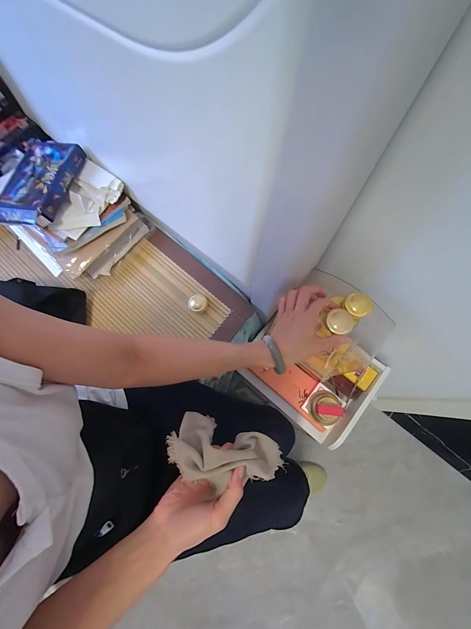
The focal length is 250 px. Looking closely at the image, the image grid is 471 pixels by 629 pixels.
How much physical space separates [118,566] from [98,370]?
0.213 metres

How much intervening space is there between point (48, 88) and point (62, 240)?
0.407m

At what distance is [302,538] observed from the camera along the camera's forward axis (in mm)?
852

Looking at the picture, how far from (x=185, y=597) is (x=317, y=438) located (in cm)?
73.6

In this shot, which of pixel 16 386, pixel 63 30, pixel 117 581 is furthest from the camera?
pixel 63 30

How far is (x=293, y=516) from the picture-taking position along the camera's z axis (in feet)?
1.632

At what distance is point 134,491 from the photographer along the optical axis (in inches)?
15.02

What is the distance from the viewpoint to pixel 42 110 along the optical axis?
2.345 feet

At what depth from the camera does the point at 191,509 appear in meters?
0.283

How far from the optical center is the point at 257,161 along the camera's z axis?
57.5cm

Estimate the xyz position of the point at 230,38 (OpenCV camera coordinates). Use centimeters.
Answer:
(-0.5, -25.2, 22.5)

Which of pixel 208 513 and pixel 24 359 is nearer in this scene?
pixel 24 359

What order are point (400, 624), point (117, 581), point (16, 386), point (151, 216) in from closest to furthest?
point (16, 386) < point (117, 581) < point (151, 216) < point (400, 624)

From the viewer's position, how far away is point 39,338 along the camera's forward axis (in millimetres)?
236

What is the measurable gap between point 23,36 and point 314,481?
1404 mm

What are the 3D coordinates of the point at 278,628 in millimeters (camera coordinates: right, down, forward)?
(137, 1006, 787)

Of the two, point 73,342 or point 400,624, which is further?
point 400,624

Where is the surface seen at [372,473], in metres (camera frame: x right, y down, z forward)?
(0.509, 0.591, 0.911)

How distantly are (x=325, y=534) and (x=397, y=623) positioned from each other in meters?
0.295

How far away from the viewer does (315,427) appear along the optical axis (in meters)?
0.650

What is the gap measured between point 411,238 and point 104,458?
25.19 inches

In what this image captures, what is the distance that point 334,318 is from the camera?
0.416 m

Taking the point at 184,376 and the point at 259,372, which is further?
the point at 259,372
